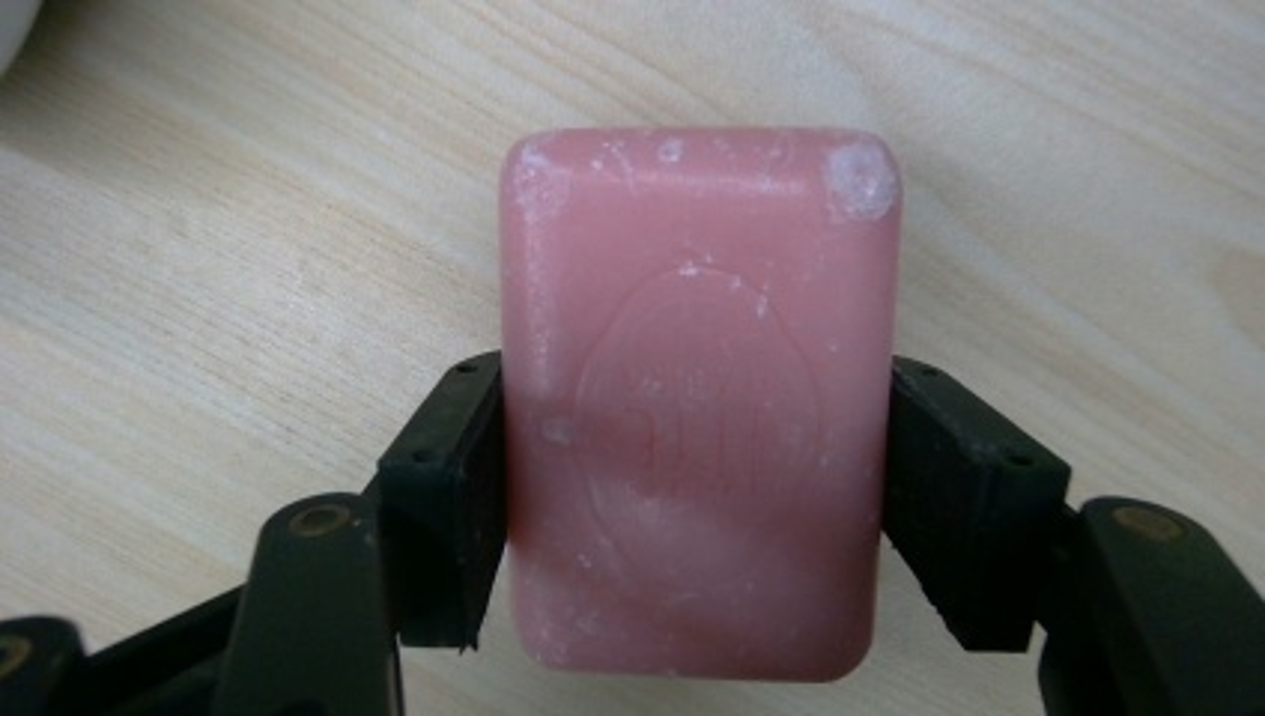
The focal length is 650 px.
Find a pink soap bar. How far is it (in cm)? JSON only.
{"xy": [699, 240], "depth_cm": 7.8}
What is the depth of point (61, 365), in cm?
13.5
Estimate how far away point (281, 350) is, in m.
0.131
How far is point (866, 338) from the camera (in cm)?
8.0
